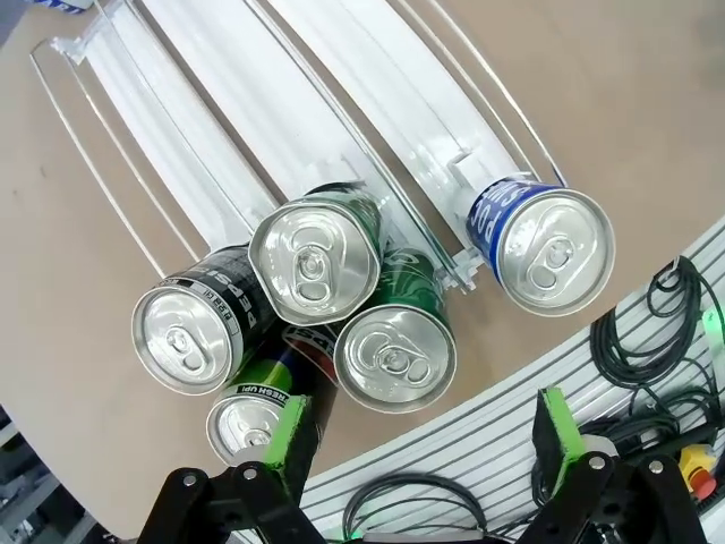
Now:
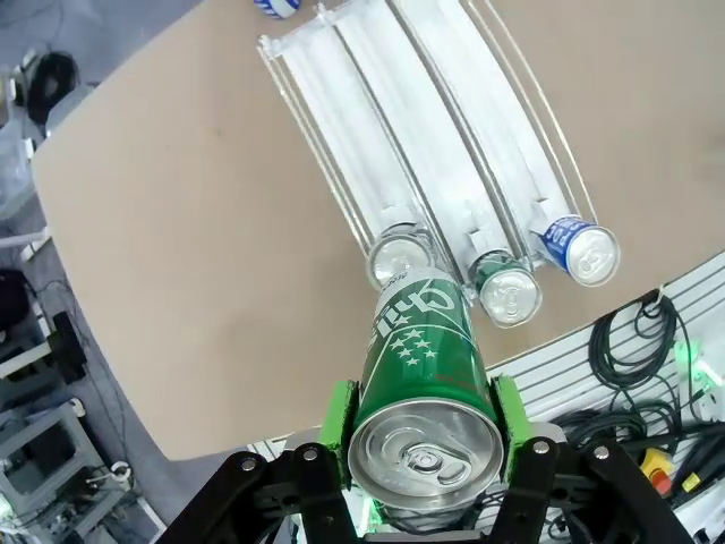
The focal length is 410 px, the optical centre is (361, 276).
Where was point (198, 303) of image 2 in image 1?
[76, 379]
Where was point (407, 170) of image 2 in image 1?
[248, 161]
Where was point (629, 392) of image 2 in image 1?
[650, 387]
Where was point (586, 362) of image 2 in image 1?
[589, 362]
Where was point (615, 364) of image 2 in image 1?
[628, 357]
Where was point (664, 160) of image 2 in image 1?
[652, 63]
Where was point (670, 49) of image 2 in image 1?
out of view
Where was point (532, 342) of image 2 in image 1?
[499, 375]
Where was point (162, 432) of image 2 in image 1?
[101, 514]
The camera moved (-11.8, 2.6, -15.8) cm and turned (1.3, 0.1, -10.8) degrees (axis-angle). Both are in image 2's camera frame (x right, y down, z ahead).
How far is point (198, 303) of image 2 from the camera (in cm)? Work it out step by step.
Match in image 1: (76, 379)
Lens distortion: too large to triangulate
Estimated depth ≈ 52.8 cm
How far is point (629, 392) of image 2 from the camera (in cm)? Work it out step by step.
Match in image 1: (650, 387)
Lens distortion: too large to triangulate
Estimated depth ≈ 60.9 cm
